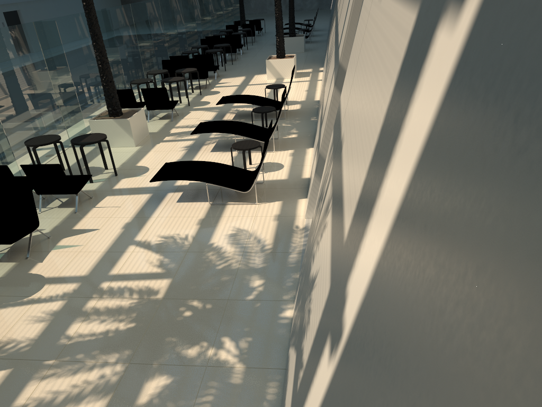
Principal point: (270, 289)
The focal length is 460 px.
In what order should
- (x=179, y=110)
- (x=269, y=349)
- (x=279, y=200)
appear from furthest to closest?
(x=179, y=110) > (x=279, y=200) > (x=269, y=349)

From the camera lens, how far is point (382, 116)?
1708mm

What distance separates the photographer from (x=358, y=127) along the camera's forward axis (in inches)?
95.0

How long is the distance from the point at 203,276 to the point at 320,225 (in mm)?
2694

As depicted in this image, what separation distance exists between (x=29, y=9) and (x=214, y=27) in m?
12.3

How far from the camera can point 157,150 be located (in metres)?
10.6

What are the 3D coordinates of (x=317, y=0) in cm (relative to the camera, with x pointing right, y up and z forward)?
(414, 2582, 4125)

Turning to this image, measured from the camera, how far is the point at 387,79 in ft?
5.75

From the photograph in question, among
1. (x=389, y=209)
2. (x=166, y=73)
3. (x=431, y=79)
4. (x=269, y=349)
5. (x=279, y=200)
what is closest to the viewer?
(x=431, y=79)

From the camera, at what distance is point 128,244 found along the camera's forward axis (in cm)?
692

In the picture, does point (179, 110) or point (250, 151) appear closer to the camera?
point (250, 151)

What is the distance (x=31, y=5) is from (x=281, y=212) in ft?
97.6

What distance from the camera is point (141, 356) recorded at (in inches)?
190

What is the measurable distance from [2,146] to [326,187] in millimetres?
7317

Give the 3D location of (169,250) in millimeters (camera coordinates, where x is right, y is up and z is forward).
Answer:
(-1473, 564, 6671)

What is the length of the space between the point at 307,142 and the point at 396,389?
10115mm

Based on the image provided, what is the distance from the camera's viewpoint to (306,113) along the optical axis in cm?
1240

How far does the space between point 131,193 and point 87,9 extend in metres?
4.50

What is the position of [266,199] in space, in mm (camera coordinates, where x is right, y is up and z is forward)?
(-77, 1544, 7929)

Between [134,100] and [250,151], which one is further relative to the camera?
[134,100]

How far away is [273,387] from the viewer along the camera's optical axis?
4.35 m

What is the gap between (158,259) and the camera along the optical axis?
21.2 ft
